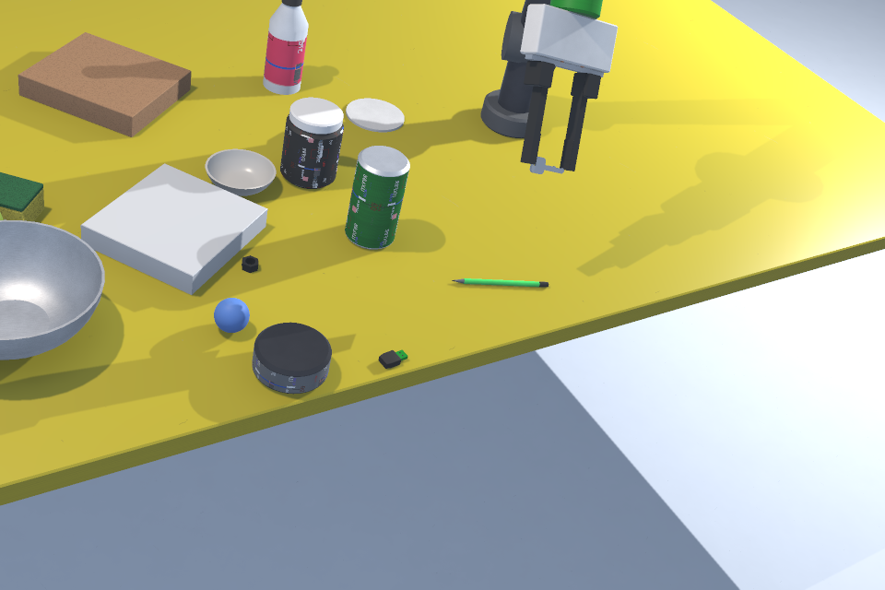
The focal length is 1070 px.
**Need depth of the box at 105,84 from the camera. In feet, please.**
4.9ft.

**Camera-to-pen at 502,282 range? In feet, please.**
4.5ft.

**Give the 3D distance separating the pen at 502,282 and the jar at 312,143. In feet, please.**
1.0ft.

**In this picture, how far from the camera is the surface at 584,182? In feet, please.**
5.3ft.

**Looking at this photo, what's the depth of the jar at 312,143? In feet, please.**
4.6ft.

**Tell me if the surface at 129,349 is beyond 2ft from the camera.**
Yep.

**Distance from the box at 105,84 to the bowl at 240,171? In feet, please.**
0.8ft.

